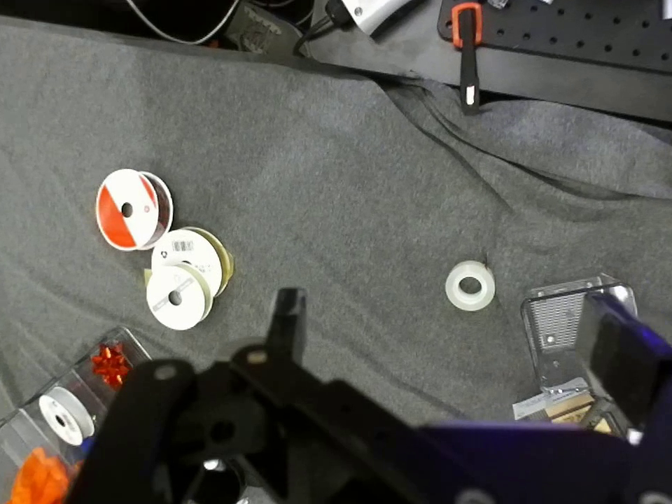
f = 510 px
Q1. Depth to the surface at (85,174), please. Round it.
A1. 0.71 m

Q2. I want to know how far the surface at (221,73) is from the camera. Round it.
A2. 0.62 m

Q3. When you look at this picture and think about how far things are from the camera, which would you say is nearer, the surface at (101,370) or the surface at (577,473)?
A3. The surface at (577,473)

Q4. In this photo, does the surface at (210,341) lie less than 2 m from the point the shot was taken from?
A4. Yes

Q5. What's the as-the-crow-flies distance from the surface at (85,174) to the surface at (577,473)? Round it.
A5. 0.75 m

